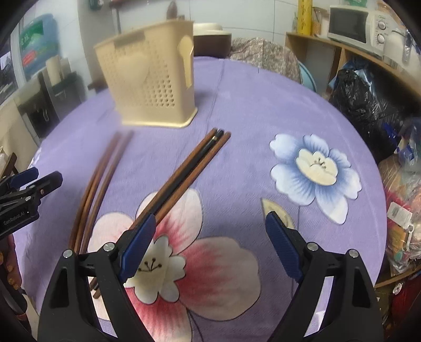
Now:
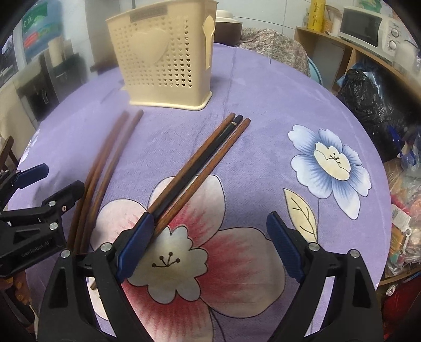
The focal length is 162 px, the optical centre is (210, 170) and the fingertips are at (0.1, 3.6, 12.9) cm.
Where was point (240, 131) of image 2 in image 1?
[219, 145]
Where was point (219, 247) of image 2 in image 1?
[196, 254]
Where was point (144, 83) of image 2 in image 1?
[132, 104]
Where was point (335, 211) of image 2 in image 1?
[318, 217]
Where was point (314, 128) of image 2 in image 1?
[298, 135]
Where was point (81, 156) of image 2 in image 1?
[79, 175]
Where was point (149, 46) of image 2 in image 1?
[133, 70]
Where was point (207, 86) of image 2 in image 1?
[191, 103]
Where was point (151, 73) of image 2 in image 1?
[138, 95]
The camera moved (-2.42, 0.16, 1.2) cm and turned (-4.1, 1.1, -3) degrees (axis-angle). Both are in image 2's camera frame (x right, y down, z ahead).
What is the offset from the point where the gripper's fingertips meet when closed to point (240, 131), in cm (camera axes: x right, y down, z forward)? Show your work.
In image 1: (219, 145)
Lens distortion: small
With the camera's turn undone = (219, 145) rotated by (4.1, -1.1, 3) degrees = (218, 133)
Parallax in x = 218 - 240 = -22 px
Pixels from centre = 218 - 210 = 8 px
Depth = (focal length * move right - pixels from centre * move ahead) / parallax = (162 * (-2.42) - 8 * 1.2) / (-22) = (-392.04 - 9.6) / (-22) = -401.64 / (-22) = 18.3 cm
Right of the camera = (x - centre x) * depth / focal length = (240 - 210) * 18.3 / 162 = 3.4 cm
Down from the camera = (y - centre y) * depth / focal length = (131 - 170) * 18.3 / 162 = -4.4 cm
Offset = (right, down, depth) - fingertips = (3.4, -4.4, 18.3) - (0.1, 3.6, 12.9) = (3.3, -8.0, 5.4) cm
Would the fingertips close on that exact spot? no
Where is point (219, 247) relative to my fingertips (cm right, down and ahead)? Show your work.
In image 1: (196, 254)
Lens distortion: too large to triangulate
Estimated depth ~ 11.2 cm
Right of the camera ~ 0.7 cm
Down from the camera ~ 5.8 cm
Offset = (right, down, depth) - fingertips = (0.7, 5.8, 11.2) - (0.1, 3.6, 12.9) = (0.6, 2.2, -1.7) cm
Would the fingertips close on that exact spot? maybe
